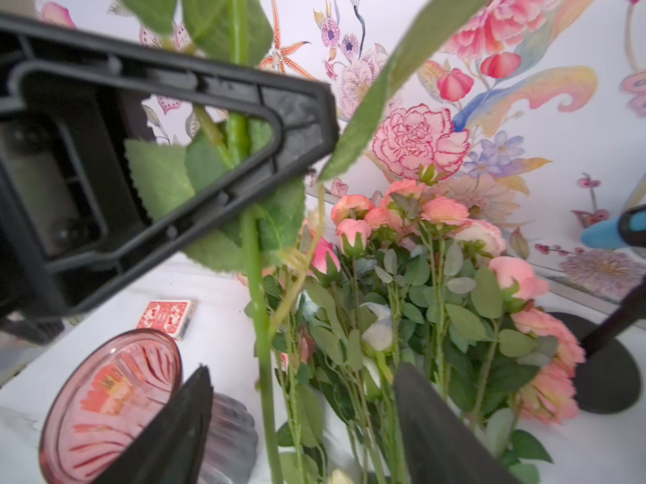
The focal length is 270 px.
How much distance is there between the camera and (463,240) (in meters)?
0.399

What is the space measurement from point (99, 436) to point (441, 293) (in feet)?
1.148

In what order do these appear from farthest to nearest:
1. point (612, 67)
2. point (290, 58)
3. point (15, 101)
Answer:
1. point (290, 58)
2. point (612, 67)
3. point (15, 101)

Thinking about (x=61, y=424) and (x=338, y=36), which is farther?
(x=338, y=36)

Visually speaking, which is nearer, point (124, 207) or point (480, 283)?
point (124, 207)

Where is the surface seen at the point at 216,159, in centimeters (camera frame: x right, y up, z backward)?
(-2.9, 2.1, -7.0)

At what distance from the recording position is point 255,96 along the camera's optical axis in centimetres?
6.1

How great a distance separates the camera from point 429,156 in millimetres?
459

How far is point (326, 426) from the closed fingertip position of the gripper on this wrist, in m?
0.304

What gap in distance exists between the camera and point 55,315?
0.199 feet

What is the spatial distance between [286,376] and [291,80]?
0.362m

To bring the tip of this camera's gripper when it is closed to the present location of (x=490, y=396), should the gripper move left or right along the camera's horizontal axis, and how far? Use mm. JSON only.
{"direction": "right", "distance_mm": 181}

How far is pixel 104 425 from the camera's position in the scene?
0.630 ft

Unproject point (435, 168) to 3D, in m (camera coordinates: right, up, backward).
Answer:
(0.186, 0.116, -0.466)

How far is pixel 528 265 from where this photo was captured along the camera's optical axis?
0.346 meters

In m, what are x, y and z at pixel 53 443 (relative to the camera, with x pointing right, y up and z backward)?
(-0.186, -0.130, -0.176)

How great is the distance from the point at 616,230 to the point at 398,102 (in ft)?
0.976

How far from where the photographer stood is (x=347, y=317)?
0.351m

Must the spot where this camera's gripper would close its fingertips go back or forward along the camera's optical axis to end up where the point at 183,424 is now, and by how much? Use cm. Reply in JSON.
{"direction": "back", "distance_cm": 2.4}

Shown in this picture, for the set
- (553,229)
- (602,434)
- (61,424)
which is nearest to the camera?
(61,424)

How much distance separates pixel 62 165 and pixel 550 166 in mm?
476

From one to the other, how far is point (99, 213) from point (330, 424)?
37.0cm

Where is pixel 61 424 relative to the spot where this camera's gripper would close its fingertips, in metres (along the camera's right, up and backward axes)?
(-0.181, -0.075, -0.087)

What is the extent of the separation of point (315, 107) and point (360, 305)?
33.0 cm

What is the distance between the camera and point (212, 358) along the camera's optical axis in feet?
1.394

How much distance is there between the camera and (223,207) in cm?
6.6

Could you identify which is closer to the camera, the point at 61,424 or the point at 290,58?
the point at 61,424
